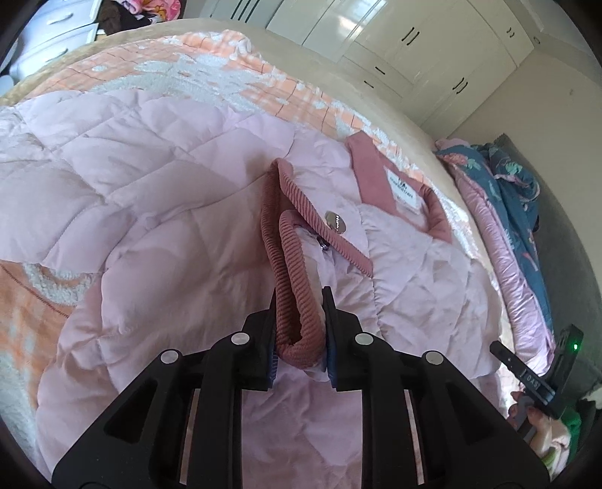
Estimate the real-world distance between the orange blanket at (233, 71) and the pink quilted jacket at (150, 196). 14 in
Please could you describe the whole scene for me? A black gripper is pinching part of a pale pink quilted jacket that is spread out on a bed with orange-and-white patterned bedding. White cabinets stand in the background, and folded blue and pink bedding lies on the right. A hand holding a black device is also partly visible at the right edge.
What's the depth to the orange blanket at (233, 71)? 13 in
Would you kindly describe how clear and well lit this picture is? Fairly clear, with soft indoor light
Q: distance between the point at (240, 210) and the point at (169, 231)? 2 in
Is the pink quilted jacket at (150, 196) further back in the scene than the point at (455, 243)? Answer yes or no. No
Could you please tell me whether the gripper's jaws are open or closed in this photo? Closed on some fabric
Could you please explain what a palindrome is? A palindrome is a word or phrase that reads the same forwards and backwards, such as "level".
